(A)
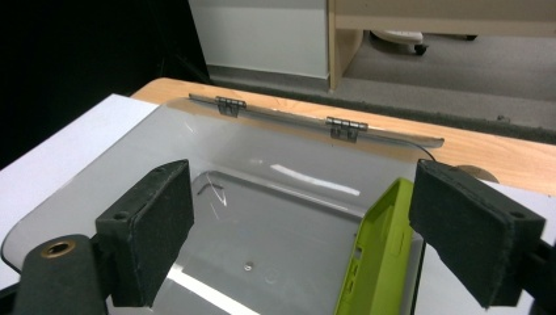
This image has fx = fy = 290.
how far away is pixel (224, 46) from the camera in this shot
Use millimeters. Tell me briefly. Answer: 1608 millimetres from the camera.
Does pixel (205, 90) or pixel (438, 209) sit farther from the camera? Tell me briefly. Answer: Pixel (205, 90), it's more distant.
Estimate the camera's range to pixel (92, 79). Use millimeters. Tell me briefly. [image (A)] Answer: The depth is 1314 millimetres.
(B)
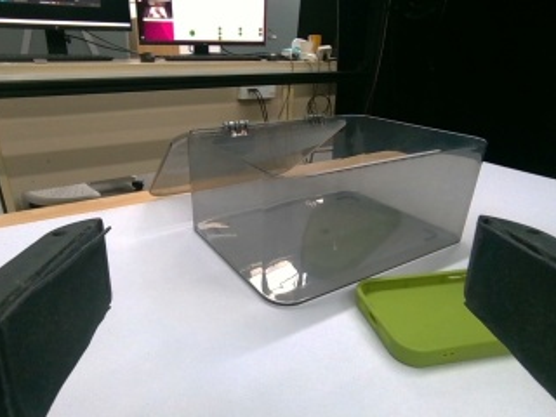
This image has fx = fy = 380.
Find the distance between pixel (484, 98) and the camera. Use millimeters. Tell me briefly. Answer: Roughly 1264 millimetres from the viewpoint.
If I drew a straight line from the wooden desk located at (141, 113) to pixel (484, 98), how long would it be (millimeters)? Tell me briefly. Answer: I get 1177 millimetres.
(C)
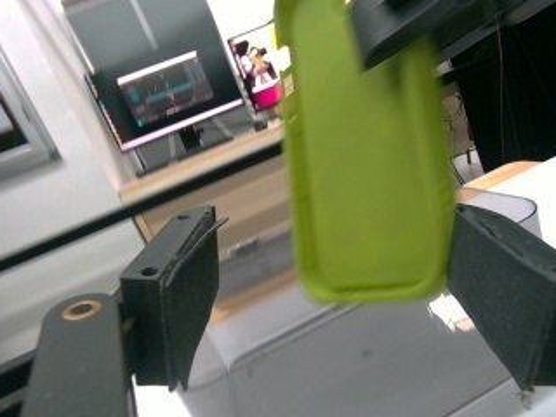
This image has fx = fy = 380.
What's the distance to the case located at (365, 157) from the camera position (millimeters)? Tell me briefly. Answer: The depth is 144 millimetres.
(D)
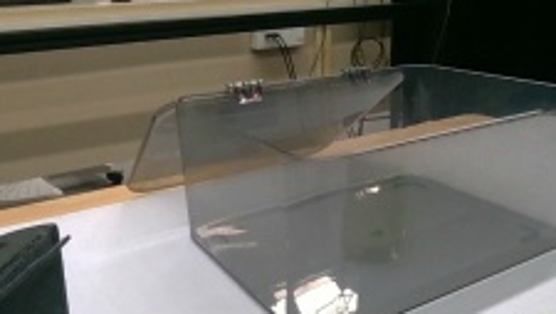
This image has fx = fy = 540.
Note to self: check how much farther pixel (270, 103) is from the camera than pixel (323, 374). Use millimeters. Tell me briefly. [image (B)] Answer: About 1420 millimetres further away.
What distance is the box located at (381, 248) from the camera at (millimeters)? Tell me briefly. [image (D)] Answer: 260 millimetres from the camera.
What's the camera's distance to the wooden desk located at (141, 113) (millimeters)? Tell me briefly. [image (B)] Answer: It's about 1368 millimetres away.
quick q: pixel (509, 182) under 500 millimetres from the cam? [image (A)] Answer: yes
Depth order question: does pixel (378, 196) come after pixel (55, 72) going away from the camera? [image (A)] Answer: no
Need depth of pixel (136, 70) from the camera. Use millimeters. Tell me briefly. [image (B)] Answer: The depth is 1295 millimetres.
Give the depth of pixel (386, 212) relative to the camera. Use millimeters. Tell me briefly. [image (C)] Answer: Its depth is about 137 millimetres.
